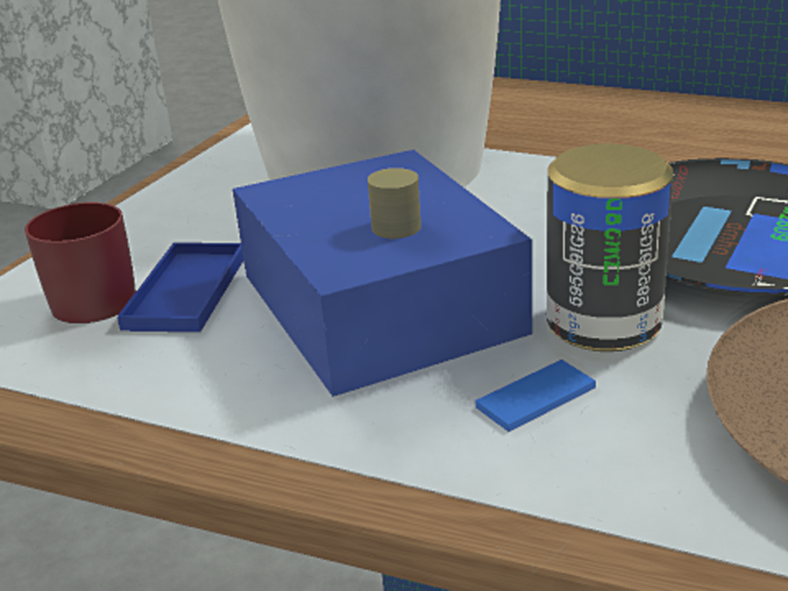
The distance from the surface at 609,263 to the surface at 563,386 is 3.0 in.
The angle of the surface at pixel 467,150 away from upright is 9°.
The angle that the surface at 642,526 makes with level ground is 0°.
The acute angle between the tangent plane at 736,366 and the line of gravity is 60°.
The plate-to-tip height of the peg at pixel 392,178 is 1.3 in.
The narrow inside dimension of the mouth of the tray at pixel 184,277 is 1.9 in.
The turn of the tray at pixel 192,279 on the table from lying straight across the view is 81°.
